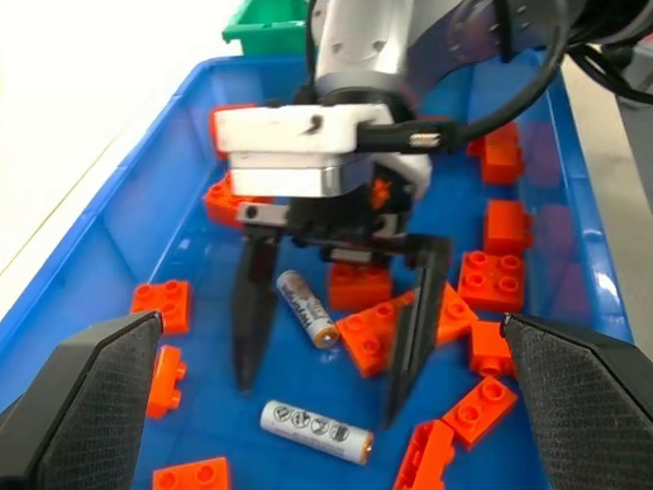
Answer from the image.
The battery located at [346, 441] measures 1.3 cm across.
The estimate for the length of the battery located at [346, 441] is 4.6 cm.
Looking through the camera, the battery located at [346, 441] is about 19.2 cm away.
